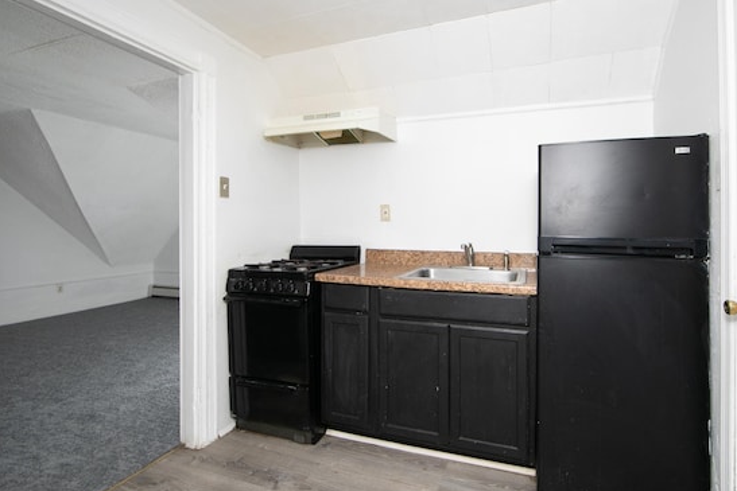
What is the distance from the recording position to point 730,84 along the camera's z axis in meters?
1.28

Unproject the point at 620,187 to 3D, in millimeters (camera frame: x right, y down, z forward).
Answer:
(1002, -230, 1525)

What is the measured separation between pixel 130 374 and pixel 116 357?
536 mm

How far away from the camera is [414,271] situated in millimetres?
2428

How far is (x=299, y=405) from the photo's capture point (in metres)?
2.16

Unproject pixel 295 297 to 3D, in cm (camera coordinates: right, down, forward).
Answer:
(-39, 28, 214)

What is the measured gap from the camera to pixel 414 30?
7.27ft

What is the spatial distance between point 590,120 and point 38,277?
6018 mm

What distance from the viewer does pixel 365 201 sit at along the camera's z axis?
2825 mm

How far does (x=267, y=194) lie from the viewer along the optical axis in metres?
2.66

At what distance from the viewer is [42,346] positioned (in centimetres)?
389

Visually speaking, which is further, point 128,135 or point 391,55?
point 128,135

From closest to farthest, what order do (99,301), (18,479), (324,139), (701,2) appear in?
(701,2), (18,479), (324,139), (99,301)

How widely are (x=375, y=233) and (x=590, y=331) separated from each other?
156 cm

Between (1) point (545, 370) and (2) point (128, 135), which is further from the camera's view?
(2) point (128, 135)

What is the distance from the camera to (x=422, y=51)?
2.30 meters

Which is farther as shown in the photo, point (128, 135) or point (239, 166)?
point (128, 135)

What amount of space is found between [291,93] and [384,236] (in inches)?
46.7

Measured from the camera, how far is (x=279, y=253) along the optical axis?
2.79m

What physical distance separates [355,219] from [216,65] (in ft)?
4.18

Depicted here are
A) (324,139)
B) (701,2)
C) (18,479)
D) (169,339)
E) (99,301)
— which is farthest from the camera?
(99,301)

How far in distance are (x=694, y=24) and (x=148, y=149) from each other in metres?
4.84

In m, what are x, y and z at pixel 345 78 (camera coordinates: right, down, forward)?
(-0.15, -1.10, 2.60)
